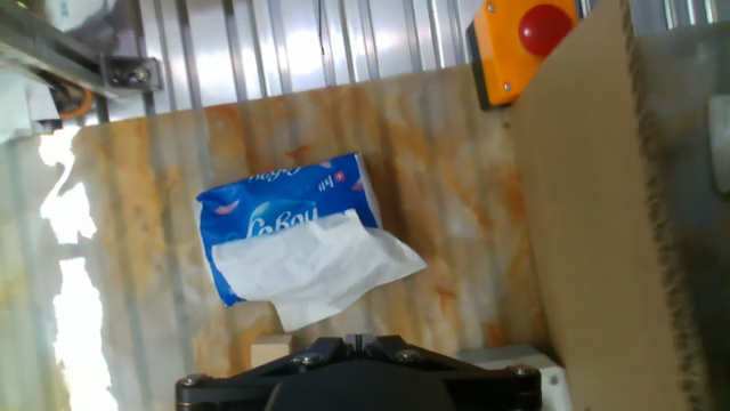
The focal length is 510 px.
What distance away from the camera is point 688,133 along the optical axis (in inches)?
18.66

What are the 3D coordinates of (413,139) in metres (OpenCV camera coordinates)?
(0.040, -0.055, 0.462)

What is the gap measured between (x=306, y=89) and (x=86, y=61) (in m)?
0.17

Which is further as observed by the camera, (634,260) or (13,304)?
(13,304)

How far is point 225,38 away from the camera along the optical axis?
455mm

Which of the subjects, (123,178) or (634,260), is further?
(123,178)

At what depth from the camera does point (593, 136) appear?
0.23m

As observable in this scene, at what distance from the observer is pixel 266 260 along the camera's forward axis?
15.68 inches

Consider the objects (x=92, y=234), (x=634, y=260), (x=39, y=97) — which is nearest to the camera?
(x=634, y=260)

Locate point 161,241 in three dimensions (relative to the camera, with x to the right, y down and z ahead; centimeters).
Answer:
(-18.0, 3.5, 44.8)

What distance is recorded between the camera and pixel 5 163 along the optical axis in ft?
1.45

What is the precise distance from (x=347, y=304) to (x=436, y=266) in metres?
0.09

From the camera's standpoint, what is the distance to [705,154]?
1.554 feet

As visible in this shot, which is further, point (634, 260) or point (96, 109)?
point (96, 109)

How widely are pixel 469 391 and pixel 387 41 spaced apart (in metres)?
0.40

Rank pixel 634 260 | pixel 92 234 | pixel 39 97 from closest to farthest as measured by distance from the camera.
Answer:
pixel 634 260
pixel 39 97
pixel 92 234

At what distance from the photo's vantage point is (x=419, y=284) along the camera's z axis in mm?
460

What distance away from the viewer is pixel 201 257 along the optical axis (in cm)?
45.0

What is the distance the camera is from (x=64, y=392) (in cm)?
44.1

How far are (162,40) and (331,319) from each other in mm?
285

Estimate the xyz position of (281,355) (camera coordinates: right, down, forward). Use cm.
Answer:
(-7.1, 12.6, 42.2)

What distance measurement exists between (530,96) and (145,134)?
320 millimetres
